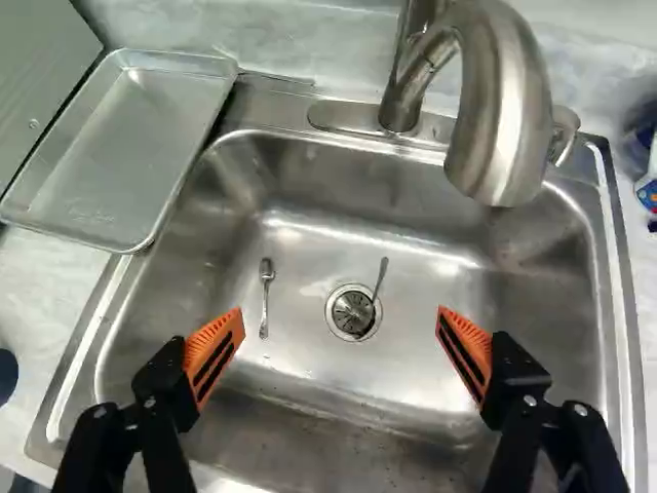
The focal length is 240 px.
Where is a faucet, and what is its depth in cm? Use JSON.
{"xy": [496, 161], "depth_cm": 12.0}
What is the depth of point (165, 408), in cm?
10.2
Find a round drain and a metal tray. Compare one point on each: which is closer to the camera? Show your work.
Round drain: pixel (352, 320), depth: about 47.2 cm
Metal tray: pixel (99, 185), depth: about 32.0 cm
Compare the depths: 32.0 < 47.2
Closer: metal tray
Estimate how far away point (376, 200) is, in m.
0.422
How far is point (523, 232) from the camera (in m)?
0.351
